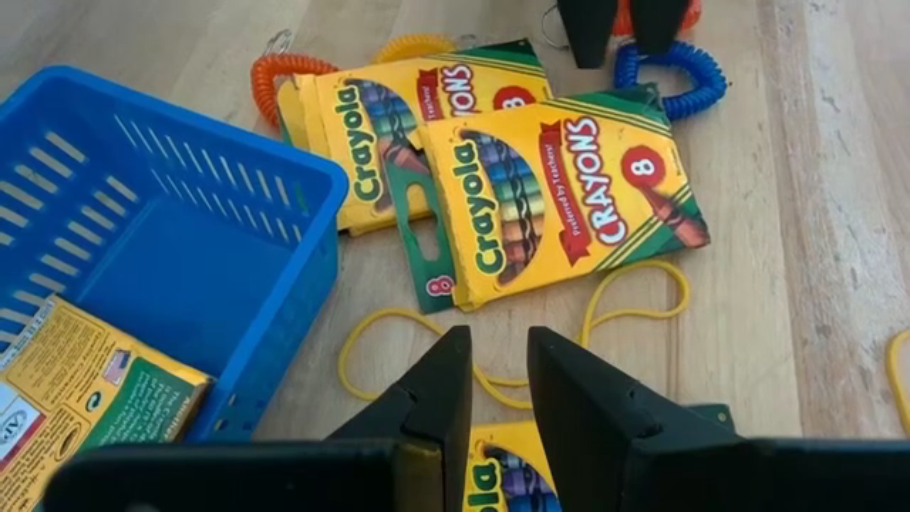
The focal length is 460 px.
**Question:** With the photo rotated by two full turns, is the blue coil at pixel (687,57) to the left or right of the orange coil at pixel (276,64)?
[A] right
[B] left
**Answer:** A

**Question:** When a scanner sweeps this picture from top to bottom, does it reach the yellow cardboard crayon pack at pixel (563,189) earlier than the blue coil at pixel (687,57)?
[A] no
[B] yes
**Answer:** A

**Question:** If a robot mixed up left and right and fetched what it thought was the right one of the yellow cardboard crayon pack and the orange coil at pixel (276,64) in this image, which would it bring, the yellow cardboard crayon pack or the orange coil at pixel (276,64)?
[A] the yellow cardboard crayon pack
[B] the orange coil
**Answer:** B

**Question:** Using screen coordinates where y increases downward, is the dy needed to move a cursor from the blue coil at pixel (687,57) to the yellow cardboard crayon pack positive or negative?
[A] positive
[B] negative
**Answer:** A

**Question:** Does the blue basket at pixel (168,212) appear somewhere other than left of the photo's centre?
[A] yes
[B] no
**Answer:** B

